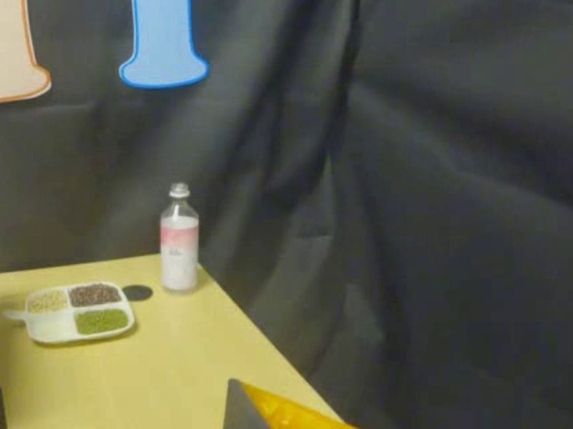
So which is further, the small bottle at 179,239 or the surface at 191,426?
The small bottle at 179,239 is deeper.
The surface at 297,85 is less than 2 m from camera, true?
Yep.
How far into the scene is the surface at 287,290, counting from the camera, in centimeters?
That's 99.8 cm.
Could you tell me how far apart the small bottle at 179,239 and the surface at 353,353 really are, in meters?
I get 0.560 m.
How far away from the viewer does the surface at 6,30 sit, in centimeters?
Approximately 51.1 cm.
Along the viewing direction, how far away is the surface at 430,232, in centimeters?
79.1 cm.
